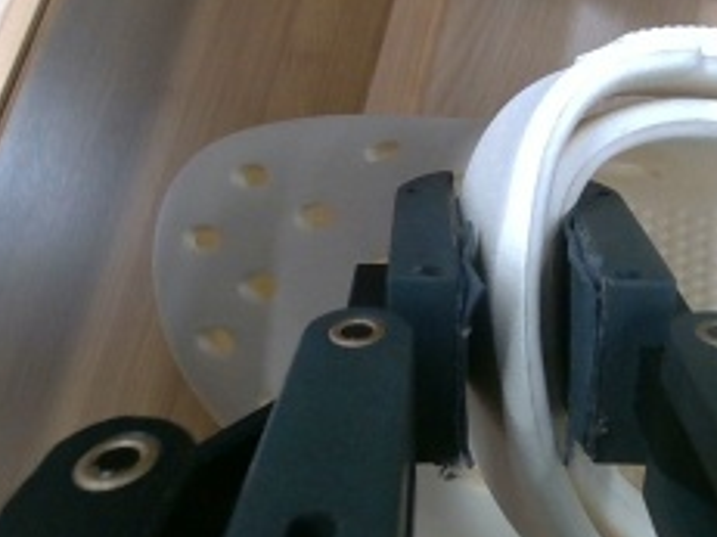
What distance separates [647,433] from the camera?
0.080 m

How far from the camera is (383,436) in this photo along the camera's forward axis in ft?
0.207

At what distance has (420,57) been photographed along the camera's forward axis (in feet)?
0.852

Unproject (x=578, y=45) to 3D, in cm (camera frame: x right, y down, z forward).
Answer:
(8.4, -8.5, 24.3)

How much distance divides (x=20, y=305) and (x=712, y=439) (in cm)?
30.6

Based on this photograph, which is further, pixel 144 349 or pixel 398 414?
pixel 144 349

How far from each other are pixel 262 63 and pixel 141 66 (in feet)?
0.205

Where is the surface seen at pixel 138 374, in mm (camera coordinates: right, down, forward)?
(-84, 41, 279)

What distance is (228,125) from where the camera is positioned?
0.291 metres

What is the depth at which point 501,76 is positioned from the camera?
25.3 cm

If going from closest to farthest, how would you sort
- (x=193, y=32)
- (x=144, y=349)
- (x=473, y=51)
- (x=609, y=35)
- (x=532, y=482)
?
1. (x=532, y=482)
2. (x=609, y=35)
3. (x=473, y=51)
4. (x=144, y=349)
5. (x=193, y=32)

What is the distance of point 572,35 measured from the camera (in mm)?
245

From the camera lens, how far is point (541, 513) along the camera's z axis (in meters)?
0.094

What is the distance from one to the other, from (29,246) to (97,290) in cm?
4.5

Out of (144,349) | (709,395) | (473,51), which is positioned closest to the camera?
(709,395)

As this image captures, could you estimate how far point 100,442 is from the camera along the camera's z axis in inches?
2.72

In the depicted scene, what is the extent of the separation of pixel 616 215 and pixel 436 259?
30 mm

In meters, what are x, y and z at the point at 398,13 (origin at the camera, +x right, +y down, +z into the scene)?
(0.017, -0.102, 0.268)

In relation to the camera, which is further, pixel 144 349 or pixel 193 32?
pixel 193 32

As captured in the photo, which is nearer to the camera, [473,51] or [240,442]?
[240,442]

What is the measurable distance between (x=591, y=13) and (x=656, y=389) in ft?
0.686

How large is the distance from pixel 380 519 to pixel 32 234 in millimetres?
301

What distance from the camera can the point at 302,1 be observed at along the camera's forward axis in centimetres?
29.3
